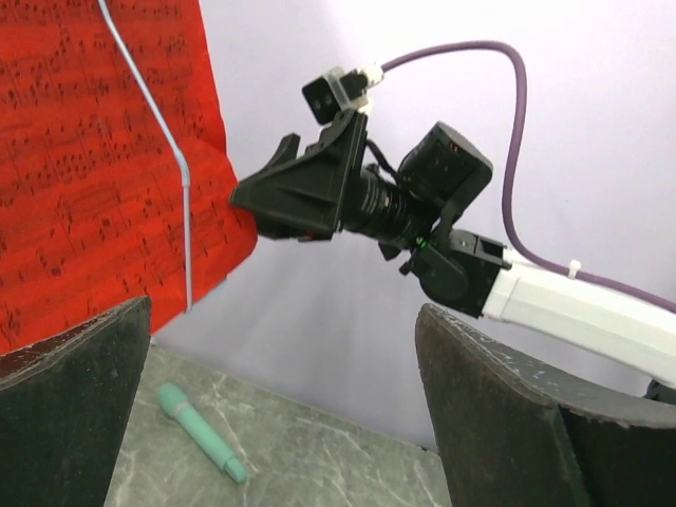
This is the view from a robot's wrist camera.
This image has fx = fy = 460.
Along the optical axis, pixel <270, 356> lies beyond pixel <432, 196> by 0.521 meters.
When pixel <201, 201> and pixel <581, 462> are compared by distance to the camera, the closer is pixel <581, 462>.
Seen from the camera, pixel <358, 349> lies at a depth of 0.843 meters.
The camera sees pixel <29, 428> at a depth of 0.079 meters.
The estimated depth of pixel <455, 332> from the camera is 0.116 meters.
